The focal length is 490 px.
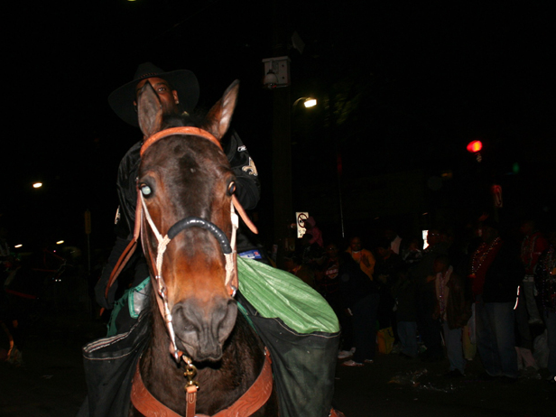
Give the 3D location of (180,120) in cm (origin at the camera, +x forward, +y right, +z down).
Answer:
(248, -50, -45)

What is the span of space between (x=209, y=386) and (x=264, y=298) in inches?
26.1

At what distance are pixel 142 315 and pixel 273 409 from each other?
89 cm

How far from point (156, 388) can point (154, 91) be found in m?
1.49

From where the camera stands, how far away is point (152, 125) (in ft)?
8.32

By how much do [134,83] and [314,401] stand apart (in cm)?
242

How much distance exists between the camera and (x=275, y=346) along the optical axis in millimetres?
2759

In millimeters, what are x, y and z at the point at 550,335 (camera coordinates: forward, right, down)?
(7254, 3830, 1786)

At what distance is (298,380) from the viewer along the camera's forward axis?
107 inches

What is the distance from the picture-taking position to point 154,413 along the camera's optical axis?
235 centimetres

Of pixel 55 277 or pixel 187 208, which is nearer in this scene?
pixel 187 208

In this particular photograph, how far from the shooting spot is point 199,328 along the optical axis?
1800mm

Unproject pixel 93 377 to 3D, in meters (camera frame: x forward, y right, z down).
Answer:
(2.55, -0.96, 0.88)

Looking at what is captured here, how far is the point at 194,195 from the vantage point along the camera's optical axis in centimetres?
208

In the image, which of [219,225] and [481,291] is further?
[481,291]

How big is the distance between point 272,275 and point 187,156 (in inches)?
43.6

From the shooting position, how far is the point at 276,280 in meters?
3.00

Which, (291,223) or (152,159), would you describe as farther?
(291,223)

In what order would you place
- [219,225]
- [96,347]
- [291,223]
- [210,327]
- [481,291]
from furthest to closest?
[291,223], [481,291], [96,347], [219,225], [210,327]

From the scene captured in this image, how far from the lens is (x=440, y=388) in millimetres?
7358

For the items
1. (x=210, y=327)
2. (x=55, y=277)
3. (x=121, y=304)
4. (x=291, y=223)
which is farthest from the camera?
(x=55, y=277)

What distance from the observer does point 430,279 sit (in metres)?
8.87

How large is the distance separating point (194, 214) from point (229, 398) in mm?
967
